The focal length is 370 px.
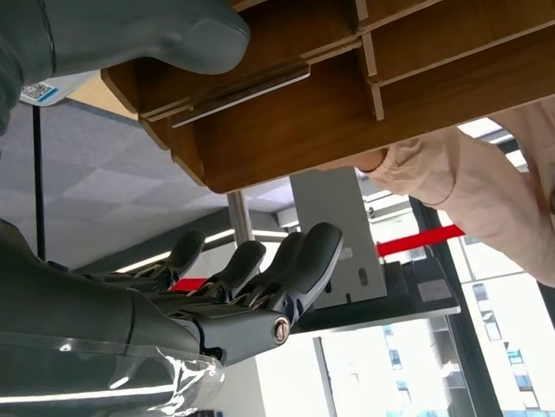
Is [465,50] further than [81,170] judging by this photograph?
No

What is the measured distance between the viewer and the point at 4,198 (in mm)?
2106

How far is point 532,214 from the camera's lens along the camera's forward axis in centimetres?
64.8

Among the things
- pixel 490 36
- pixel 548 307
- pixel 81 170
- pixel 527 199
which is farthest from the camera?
pixel 548 307

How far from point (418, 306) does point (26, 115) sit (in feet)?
5.416

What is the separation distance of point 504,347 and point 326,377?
1603 millimetres

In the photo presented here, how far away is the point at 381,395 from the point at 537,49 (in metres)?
3.999

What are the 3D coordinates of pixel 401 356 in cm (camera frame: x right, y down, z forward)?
(116.6, 139.7, 359.0)

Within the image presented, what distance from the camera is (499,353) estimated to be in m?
3.088

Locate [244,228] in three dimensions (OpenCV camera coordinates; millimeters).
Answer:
(-131, 78, 1474)

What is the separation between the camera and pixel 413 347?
355.4 cm

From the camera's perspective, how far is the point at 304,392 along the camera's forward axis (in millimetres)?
3412

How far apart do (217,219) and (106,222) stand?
3.118 ft

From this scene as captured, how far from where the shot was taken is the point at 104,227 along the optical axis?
120.98 inches

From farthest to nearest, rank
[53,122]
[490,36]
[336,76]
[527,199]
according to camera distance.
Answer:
[53,122] > [527,199] > [336,76] > [490,36]

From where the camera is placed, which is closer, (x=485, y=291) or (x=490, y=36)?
(x=490, y=36)

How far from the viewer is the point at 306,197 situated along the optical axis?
1.140 m

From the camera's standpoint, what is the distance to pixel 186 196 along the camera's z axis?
2.815m

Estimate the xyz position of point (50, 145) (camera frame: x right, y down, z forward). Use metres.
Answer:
(-1.100, -0.305, 1.724)

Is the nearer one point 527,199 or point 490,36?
point 490,36

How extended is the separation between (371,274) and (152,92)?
0.929m

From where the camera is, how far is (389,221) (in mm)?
4018

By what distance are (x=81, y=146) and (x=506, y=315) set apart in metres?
3.323
